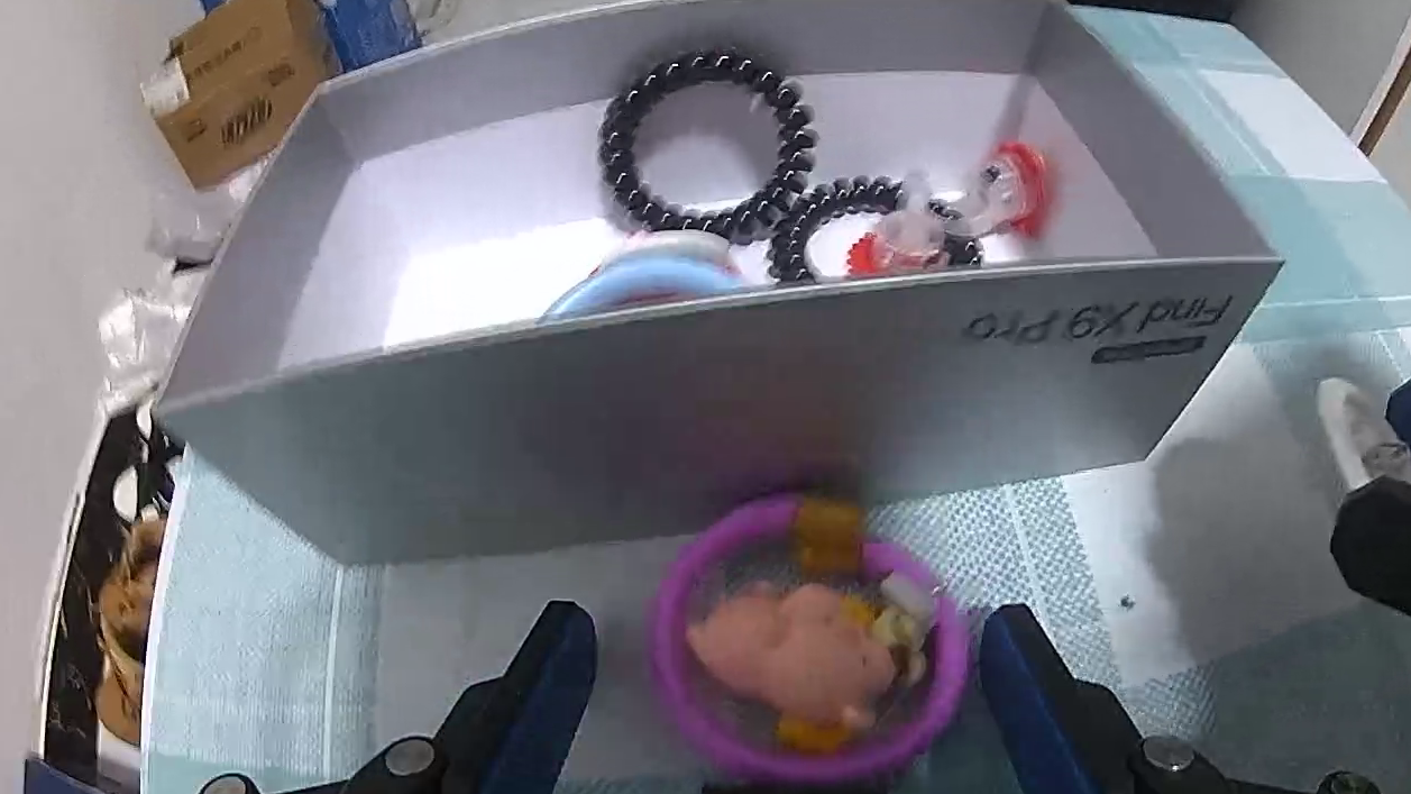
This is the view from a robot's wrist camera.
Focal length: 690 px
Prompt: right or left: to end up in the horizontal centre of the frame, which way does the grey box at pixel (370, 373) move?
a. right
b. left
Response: a. right

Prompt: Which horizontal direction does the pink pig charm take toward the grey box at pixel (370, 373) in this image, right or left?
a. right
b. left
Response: b. left

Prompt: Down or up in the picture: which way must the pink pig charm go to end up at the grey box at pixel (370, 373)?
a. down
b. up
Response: b. up

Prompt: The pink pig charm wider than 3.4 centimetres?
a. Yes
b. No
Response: b. No

